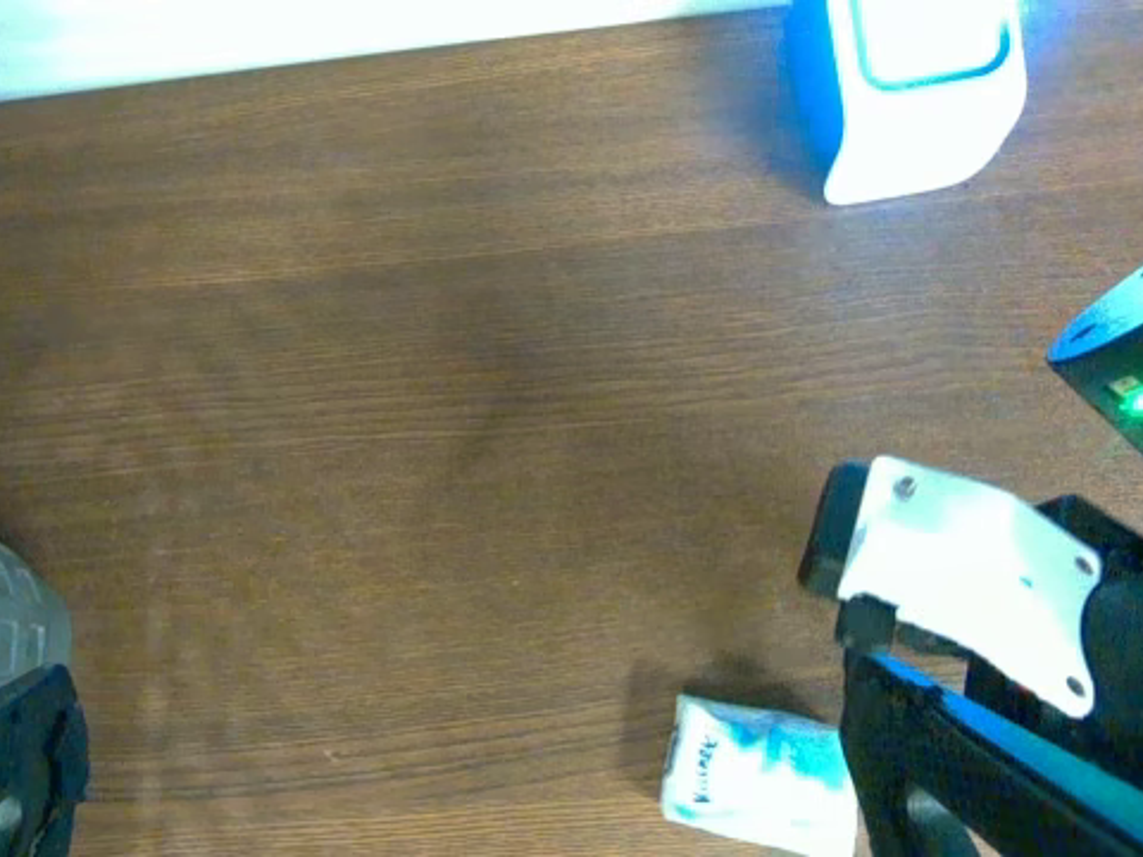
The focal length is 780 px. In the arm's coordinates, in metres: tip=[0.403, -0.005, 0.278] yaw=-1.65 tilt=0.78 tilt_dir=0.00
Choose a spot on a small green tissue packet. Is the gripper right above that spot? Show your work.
Small green tissue packet: at (756, 782)
Where the gripper would land: (511, 689)
Error right in the picture ≈ 0.104 m
Error up in the picture ≈ -0.037 m
Picture right, in the arm's axes = (cos(yaw), sin(yaw)) = (cos(-1.65), sin(-1.65)) = (-0.079, -0.997)
Picture up, in the arm's axes = (-sin(yaw), cos(yaw)) = (0.997, -0.079)
Move = error right · picture right + error up · picture up = 0.104 · (-0.079, -0.997) + (-0.037) · (0.997, -0.079) = (-0.045, -0.101) m
Target = tip + move = (0.403, -0.005) + (-0.045, -0.101) = (0.358, -0.106) m
Length of the move = √((-0.045)² + (-0.101)²) = 0.111 m
Lined up (within 0.02 m)? 0.111 ≥ 0.02, so no
